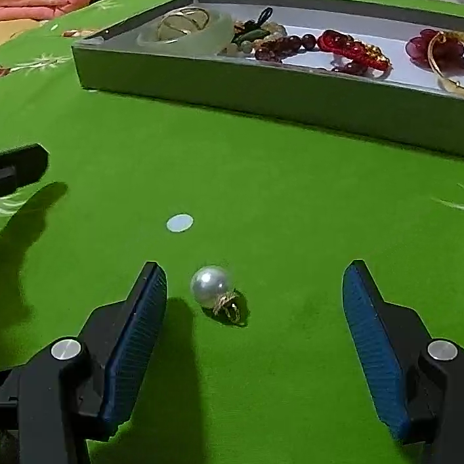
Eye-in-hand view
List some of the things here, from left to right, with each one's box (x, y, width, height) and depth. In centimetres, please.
gold bangle: [158, 7, 52, 34], 28.8 cm
brown bead bracelet: [254, 33, 64, 29], 28.4 cm

